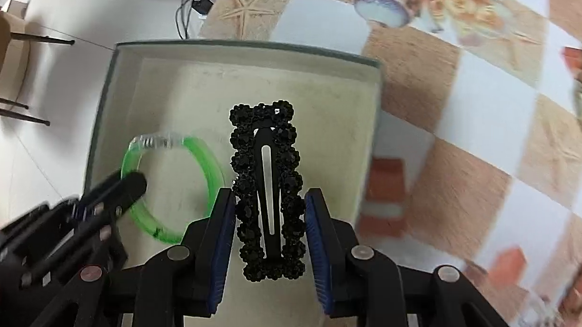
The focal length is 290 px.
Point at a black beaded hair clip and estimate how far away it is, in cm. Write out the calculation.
Position in the image: (264, 125)
Opposite edges: (235, 195), (300, 188)
Size in the image = sqrt((300 - 235)^2 + (195 - 188)^2) = 65 px
True size: about 2.7 cm
Distance = focal length * true size / size in the image = 290 * 2.7 / 65 = 12.0 cm
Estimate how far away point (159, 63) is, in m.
0.238
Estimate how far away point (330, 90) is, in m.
0.187
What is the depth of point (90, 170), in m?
0.209
